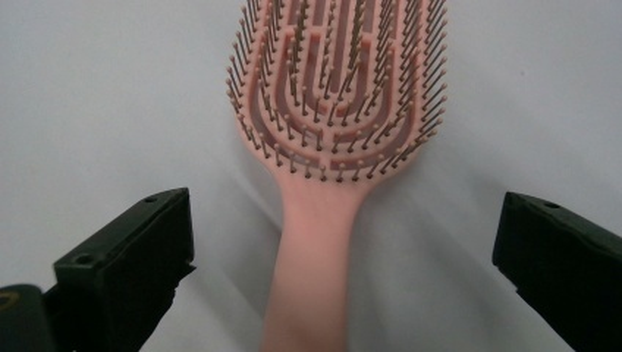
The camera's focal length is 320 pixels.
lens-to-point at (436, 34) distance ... 128 millimeters
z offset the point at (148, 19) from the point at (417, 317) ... 23 millimeters
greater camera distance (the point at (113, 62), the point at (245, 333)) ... the point at (113, 62)
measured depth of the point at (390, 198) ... 116 millimeters
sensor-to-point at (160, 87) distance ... 124 millimeters
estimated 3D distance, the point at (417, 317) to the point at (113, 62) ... 149 millimeters
